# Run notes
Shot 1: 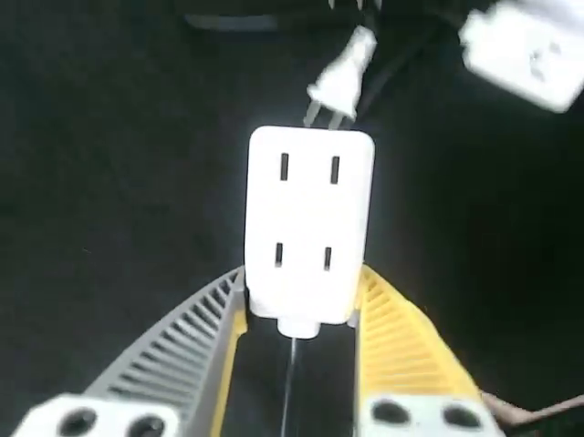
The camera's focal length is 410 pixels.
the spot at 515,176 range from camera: 0.218 metres
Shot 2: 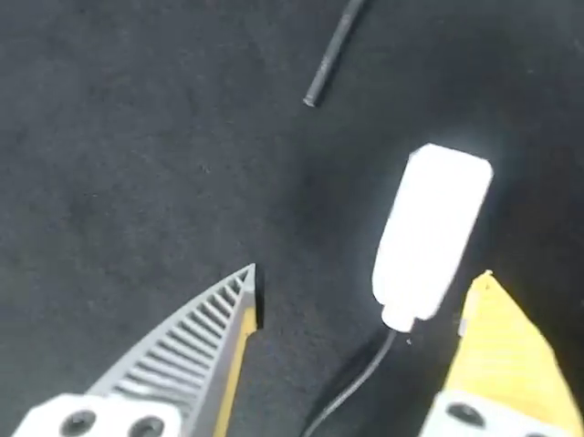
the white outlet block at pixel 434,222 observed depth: 0.116 metres
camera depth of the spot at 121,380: 0.083 metres
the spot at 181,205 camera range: 0.157 metres
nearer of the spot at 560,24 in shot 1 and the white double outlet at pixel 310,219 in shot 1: the white double outlet at pixel 310,219 in shot 1
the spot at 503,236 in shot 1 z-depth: 0.229 metres
